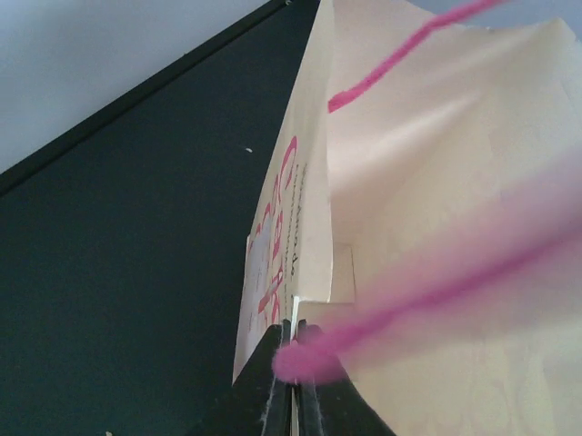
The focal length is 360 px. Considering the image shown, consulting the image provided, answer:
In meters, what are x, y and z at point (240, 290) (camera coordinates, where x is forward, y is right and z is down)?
(0.350, -0.050, 0.069)

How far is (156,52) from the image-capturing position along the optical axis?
453 mm

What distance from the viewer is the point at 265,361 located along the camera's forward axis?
0.069m

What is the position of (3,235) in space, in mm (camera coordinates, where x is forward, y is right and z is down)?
(340, -279, 15)

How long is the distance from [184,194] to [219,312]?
0.134 m

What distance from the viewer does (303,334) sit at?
82 mm

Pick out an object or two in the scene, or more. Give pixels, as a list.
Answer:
- paper bag (427, 163)
- pink handle (403, 50)

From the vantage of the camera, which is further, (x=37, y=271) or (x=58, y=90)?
(x=58, y=90)

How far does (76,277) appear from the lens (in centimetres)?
33.3

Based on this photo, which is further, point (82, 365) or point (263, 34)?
point (263, 34)

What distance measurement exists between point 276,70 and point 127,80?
0.636ft

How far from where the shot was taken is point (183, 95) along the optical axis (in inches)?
17.63

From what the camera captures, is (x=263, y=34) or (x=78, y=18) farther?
(x=263, y=34)

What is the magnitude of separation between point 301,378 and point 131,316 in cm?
30.5

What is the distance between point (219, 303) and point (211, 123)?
0.220 metres

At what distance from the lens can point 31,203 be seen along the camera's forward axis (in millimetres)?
358

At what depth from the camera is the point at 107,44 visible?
390 millimetres

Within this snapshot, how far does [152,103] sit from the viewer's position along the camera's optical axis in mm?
436
